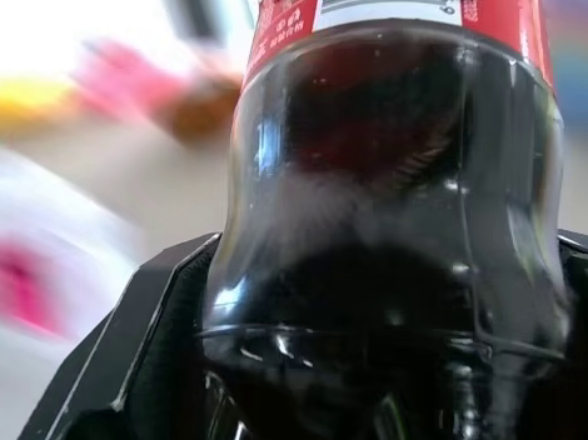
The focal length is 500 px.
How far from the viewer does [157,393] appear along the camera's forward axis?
6.3 centimetres

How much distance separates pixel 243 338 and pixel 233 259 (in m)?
0.012

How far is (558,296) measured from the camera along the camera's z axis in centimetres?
6.4

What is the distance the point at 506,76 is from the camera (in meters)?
0.067

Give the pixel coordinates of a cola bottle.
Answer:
(395,223)

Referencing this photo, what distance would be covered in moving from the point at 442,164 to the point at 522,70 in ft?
0.066

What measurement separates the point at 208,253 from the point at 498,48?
0.171 feet

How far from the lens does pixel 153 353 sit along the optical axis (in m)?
0.063

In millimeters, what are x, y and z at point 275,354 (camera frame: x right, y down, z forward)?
(-2, 16, 59)

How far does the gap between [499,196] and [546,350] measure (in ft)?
0.067

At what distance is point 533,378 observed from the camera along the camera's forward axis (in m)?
0.059

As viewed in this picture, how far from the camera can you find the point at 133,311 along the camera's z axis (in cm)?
6.7

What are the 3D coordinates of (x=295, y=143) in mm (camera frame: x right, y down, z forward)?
(0, -11, 69)

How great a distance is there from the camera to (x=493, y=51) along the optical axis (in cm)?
6.6

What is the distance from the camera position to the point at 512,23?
70 millimetres
